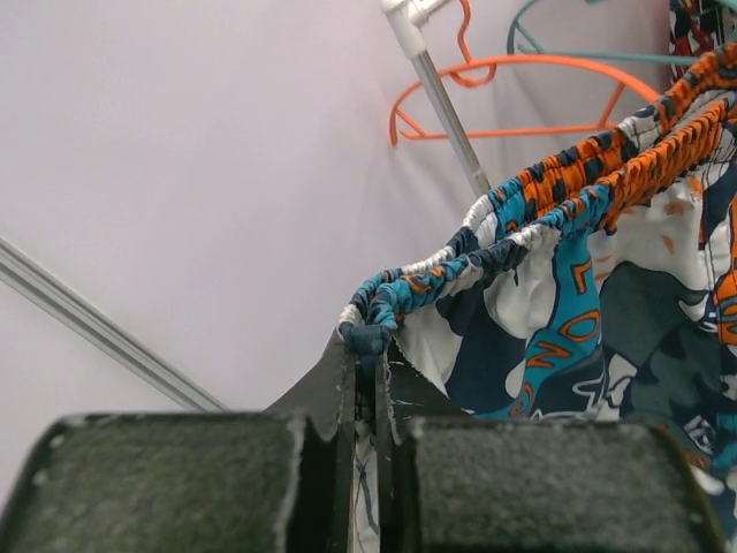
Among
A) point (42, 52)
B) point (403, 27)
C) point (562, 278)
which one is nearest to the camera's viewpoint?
point (562, 278)

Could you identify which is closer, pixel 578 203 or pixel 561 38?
pixel 578 203

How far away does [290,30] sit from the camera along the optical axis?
1.974 feet

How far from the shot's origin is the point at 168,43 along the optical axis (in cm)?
56.7

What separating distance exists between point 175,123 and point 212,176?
0.08m

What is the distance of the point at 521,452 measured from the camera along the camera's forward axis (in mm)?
33

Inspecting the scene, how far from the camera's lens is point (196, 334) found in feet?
2.42

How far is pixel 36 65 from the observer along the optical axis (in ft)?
1.77

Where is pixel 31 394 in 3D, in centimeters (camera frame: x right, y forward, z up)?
(-41.0, 53.6, -13.8)

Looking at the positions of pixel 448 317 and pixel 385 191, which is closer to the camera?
pixel 448 317

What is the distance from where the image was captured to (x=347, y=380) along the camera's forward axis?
95mm

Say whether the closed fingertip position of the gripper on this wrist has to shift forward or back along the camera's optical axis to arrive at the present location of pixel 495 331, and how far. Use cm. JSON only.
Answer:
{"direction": "forward", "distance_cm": 2.9}

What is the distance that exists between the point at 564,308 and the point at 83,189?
0.64 meters

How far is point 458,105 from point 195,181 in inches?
16.47

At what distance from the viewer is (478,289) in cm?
16.1

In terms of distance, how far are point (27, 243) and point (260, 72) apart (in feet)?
1.30

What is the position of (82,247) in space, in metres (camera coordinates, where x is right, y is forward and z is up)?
(-0.412, 0.633, 0.047)

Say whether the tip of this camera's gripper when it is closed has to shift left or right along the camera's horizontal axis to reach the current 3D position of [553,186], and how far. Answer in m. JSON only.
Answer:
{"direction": "right", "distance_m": 0.070}

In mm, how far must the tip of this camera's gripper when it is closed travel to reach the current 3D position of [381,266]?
644

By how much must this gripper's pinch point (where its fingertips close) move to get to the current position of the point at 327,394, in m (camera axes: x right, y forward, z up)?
(-0.007, -0.063, -0.004)

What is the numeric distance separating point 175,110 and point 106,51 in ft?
0.32

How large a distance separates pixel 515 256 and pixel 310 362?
71.1 centimetres

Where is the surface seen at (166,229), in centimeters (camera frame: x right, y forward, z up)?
(-30.2, 65.7, 7.4)

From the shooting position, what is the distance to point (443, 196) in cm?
77.0

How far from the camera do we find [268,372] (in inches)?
32.04

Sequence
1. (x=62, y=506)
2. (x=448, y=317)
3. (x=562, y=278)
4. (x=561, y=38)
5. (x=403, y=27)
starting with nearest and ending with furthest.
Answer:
1. (x=62, y=506)
2. (x=448, y=317)
3. (x=562, y=278)
4. (x=403, y=27)
5. (x=561, y=38)

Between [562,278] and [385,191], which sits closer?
[562,278]
